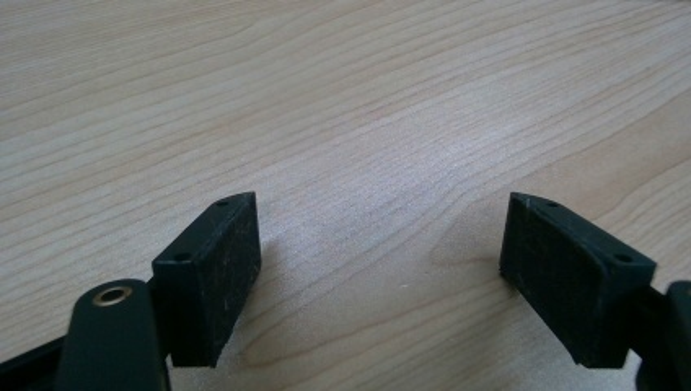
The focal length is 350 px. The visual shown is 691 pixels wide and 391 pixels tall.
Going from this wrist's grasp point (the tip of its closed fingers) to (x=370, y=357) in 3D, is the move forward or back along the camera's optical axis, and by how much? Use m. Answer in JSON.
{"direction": "back", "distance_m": 0.019}

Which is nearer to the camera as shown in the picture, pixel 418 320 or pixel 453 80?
pixel 418 320

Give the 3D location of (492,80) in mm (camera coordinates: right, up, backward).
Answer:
(61, 46, -143)

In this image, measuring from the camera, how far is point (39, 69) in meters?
0.146

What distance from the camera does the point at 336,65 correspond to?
0.481 ft

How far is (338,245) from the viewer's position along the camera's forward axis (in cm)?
10.9

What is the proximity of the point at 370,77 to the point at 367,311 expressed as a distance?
9.2cm

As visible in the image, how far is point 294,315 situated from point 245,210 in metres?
0.035

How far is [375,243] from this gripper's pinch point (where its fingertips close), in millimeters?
9

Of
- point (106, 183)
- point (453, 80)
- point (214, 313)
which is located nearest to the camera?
point (214, 313)

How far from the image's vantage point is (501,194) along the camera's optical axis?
0.117 meters

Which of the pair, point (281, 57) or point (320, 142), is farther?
point (281, 57)

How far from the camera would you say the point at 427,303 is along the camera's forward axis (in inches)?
3.94

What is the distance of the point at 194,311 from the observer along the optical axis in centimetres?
6.2

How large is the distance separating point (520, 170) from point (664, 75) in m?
0.083

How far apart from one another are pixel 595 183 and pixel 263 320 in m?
0.117

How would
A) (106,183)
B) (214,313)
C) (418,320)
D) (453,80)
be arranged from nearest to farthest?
(214,313) → (418,320) → (106,183) → (453,80)

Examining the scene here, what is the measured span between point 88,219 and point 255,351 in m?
0.070

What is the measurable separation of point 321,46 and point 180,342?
129mm

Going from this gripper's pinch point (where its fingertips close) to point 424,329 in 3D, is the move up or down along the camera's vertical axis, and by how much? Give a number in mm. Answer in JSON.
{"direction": "down", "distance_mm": 30}

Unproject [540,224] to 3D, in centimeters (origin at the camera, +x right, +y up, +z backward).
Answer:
(4.3, -0.6, -7.8)

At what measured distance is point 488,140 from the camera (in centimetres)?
12.8

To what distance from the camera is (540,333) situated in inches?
3.78

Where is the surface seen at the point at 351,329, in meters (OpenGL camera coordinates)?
(0.002, -0.037, -0.097)

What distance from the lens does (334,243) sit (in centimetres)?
10.9

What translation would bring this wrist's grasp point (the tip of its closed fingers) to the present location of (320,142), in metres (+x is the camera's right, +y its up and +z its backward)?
(-0.019, 0.026, -0.015)

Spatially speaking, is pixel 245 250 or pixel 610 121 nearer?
pixel 245 250
